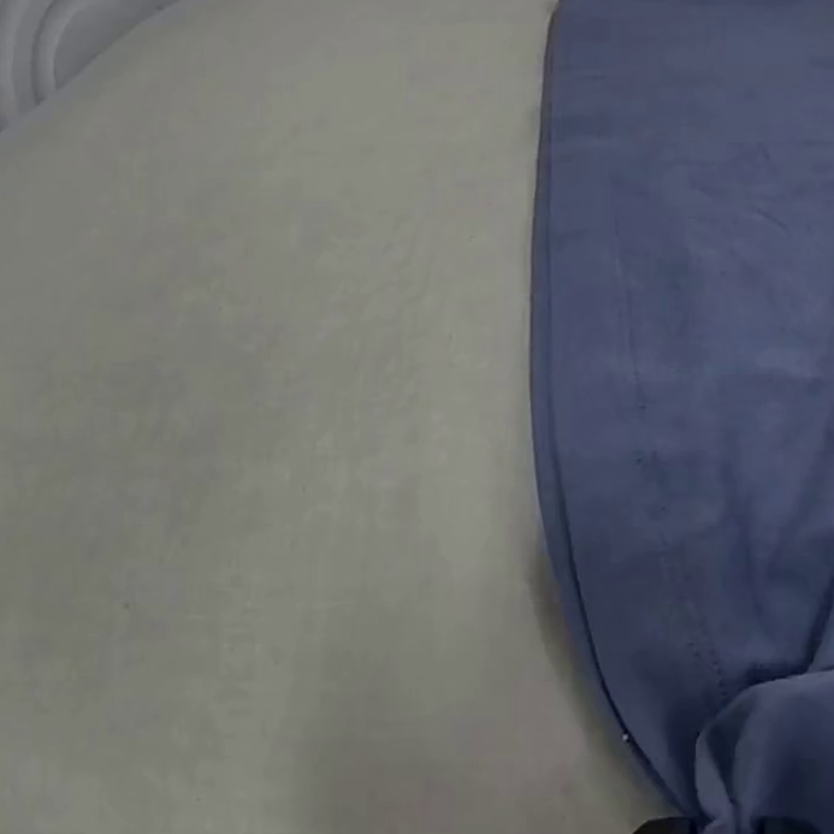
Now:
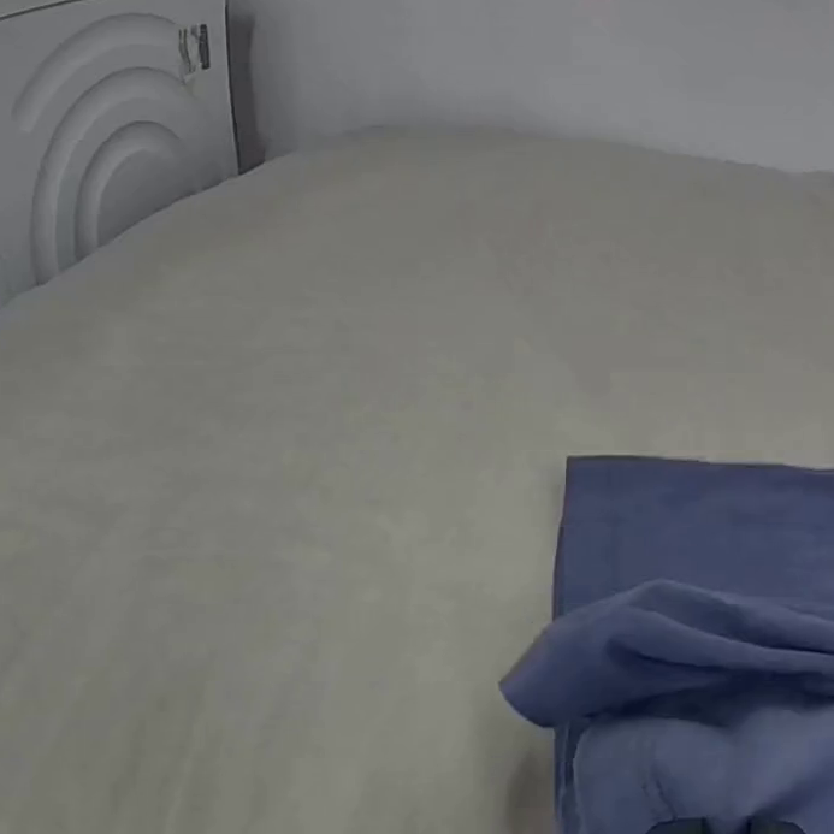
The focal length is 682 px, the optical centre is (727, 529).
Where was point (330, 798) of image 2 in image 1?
[285, 309]
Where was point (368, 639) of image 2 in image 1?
[333, 195]
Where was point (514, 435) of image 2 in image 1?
[478, 48]
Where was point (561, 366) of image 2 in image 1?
[523, 5]
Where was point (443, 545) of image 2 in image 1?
[409, 121]
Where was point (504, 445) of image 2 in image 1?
[469, 55]
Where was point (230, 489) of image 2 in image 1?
[203, 152]
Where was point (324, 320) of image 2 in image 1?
[288, 35]
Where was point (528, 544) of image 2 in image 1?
[493, 104]
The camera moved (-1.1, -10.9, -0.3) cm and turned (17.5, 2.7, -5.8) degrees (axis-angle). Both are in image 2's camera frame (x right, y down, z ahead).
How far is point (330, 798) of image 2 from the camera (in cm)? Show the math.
In image 1: (285, 309)
Lens distortion: too large to triangulate
Depth ≈ 17.8 cm
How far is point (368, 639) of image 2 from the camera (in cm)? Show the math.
In image 1: (333, 195)
Lens distortion: too large to triangulate
Depth ≈ 22.4 cm
